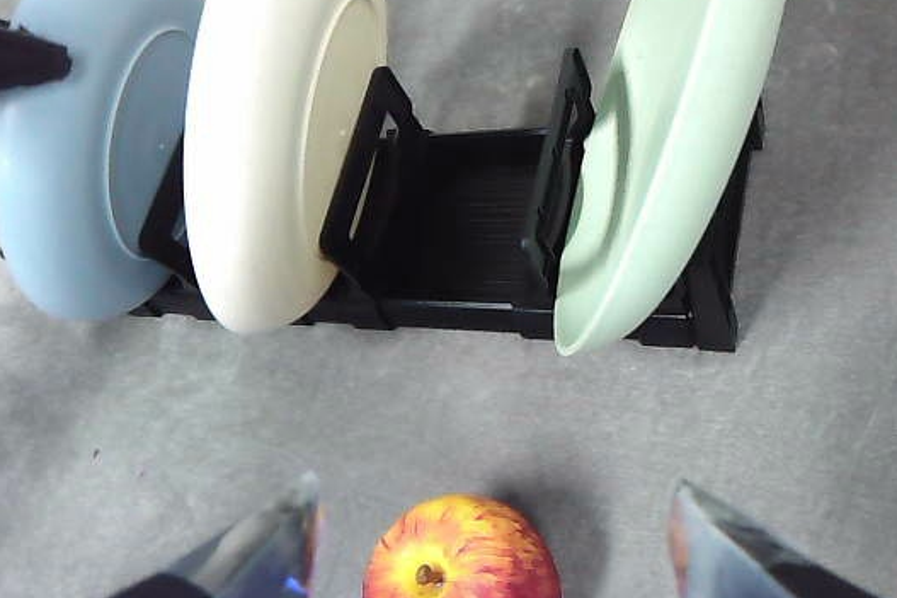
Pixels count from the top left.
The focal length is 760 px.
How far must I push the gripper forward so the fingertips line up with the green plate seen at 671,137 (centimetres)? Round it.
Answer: Approx. 10 cm.
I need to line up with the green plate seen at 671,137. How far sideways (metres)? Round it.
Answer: It comes to 0.04 m to the right.
